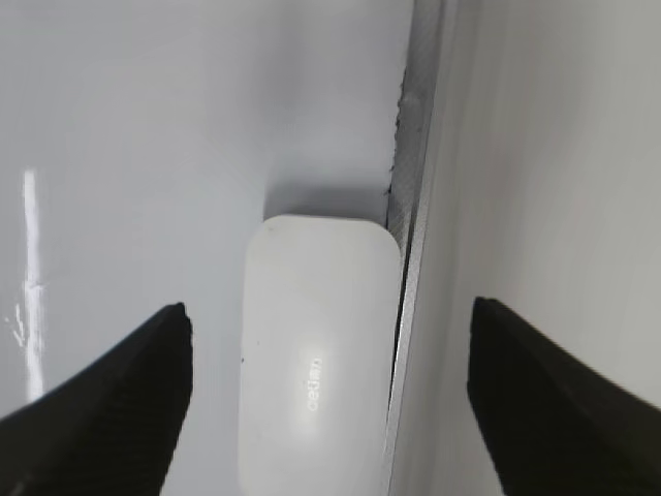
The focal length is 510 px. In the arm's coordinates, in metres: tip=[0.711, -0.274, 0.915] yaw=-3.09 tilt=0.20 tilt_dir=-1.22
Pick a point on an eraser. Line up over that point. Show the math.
Eraser: pixel (318, 362)
Going straight down, the gripper lands at: (337, 229)
Offset right in the image ≈ -0.008 m
Offset up in the image ≈ -0.066 m
Image right, in the arm's axes = (cos(yaw), sin(yaw)) = (cos(-3.09), sin(-3.09)) = (-0.999, -0.052)
Image up, in the arm's axes = (-sin(yaw), cos(yaw)) = (0.052, -0.999)
Move = offset right · image right + offset up · image up = -0.008 · (-0.999, -0.052) + (-0.066) · (0.052, -0.999) = (0.005, 0.066) m
Goal = tip + move = (0.711, -0.274) + (0.005, 0.066) = (0.716, -0.208) m
Distance to move = √(0.005² + 0.066²) = 0.066 m
Lined up to begin with (within 0.02 m)? 0.066 ≥ 0.02, so no
